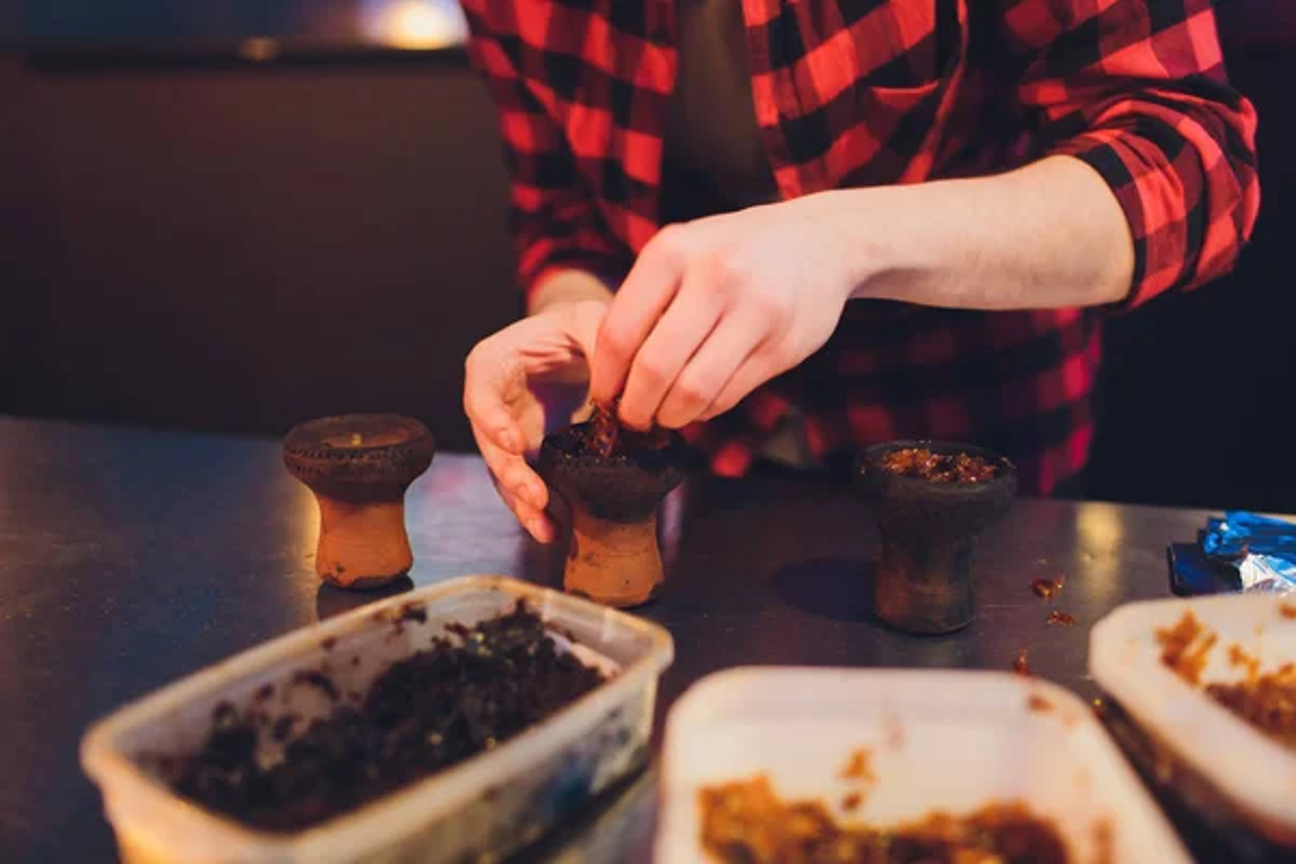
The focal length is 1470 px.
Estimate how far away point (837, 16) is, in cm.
87.1
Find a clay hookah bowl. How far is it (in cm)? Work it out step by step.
Position in the image: (929, 536)
Edge pixels: (919, 631), (940, 441)
Span in pixels = sqrt((940 - 919)^2 + (631 - 441)^2) = 191 px
Physical span: about 9.3 cm
Distance = focal length * physical span / span in pixels = 1470 * 9.3 / 191 = 71.6 cm
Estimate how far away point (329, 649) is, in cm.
61.2
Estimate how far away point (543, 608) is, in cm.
66.1
